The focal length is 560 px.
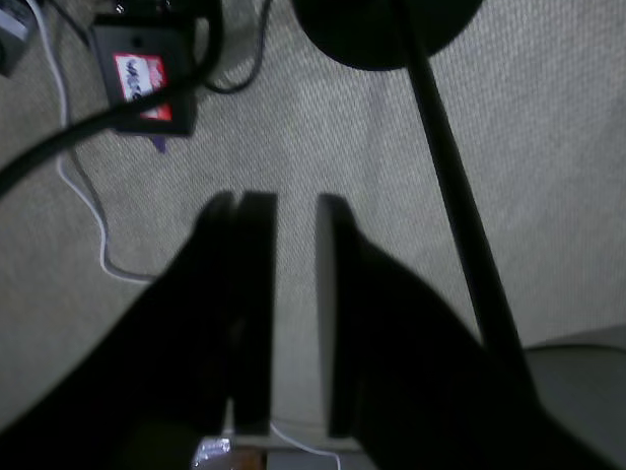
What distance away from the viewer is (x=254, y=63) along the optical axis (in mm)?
739

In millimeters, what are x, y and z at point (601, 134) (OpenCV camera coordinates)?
(406, -140, 819)

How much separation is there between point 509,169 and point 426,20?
0.270m

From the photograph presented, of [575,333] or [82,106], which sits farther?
[575,333]

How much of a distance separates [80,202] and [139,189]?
10.1 cm

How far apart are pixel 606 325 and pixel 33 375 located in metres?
1.209

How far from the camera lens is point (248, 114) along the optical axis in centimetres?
78.5

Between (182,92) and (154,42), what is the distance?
61 millimetres

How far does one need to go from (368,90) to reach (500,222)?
32.5 centimetres

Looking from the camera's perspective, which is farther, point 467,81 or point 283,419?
point 283,419

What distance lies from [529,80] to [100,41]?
1.753 ft

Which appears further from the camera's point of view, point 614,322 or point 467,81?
point 614,322

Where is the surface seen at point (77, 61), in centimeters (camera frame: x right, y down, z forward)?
(-31.1, -22.7, 74.0)

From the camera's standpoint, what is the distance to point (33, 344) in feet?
3.632

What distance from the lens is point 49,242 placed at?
925 mm

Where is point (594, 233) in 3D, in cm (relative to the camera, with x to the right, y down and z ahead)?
(46.6, 0.0, 95.1)

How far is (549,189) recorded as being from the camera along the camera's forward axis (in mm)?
880

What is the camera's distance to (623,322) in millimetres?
1122

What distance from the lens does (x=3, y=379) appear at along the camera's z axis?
118.7cm

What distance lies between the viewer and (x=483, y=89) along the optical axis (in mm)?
762

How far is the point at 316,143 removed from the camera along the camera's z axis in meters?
0.820
